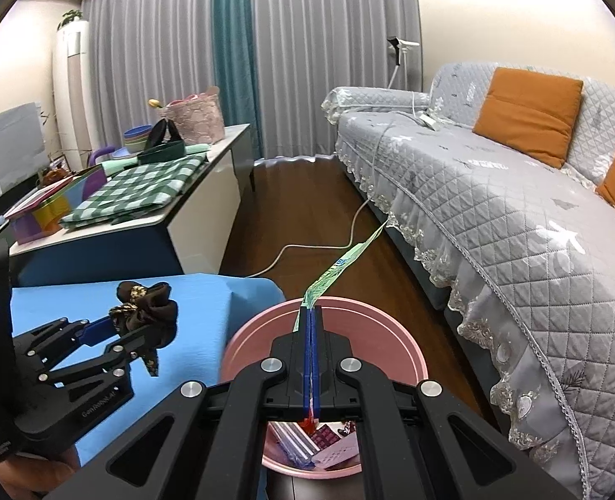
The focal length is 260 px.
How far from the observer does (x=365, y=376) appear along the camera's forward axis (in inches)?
2.82

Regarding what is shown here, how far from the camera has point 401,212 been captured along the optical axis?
71.7 centimetres

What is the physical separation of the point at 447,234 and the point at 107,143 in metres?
2.61

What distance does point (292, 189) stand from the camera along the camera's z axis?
4.882ft

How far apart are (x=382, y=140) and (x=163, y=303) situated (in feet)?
2.77

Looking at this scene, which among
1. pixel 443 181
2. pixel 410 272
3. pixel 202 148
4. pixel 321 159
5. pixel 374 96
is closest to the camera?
pixel 443 181

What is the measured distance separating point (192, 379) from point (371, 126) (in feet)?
3.39

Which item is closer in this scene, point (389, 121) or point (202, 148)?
point (202, 148)

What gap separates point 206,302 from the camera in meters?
0.32

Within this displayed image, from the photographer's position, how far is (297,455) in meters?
0.32

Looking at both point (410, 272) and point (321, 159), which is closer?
point (410, 272)

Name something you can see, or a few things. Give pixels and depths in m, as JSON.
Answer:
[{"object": "pink bin", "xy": [410, 346], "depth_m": 0.288}]

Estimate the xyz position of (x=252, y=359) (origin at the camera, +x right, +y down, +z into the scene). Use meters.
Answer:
(-0.078, 0.154, 0.334)

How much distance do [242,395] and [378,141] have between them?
36.61 inches

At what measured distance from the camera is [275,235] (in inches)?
41.36

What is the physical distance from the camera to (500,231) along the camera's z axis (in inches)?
13.07

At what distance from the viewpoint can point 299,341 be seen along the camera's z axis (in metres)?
0.10

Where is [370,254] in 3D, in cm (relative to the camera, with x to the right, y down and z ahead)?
(22.6, 1.7, 90.7)
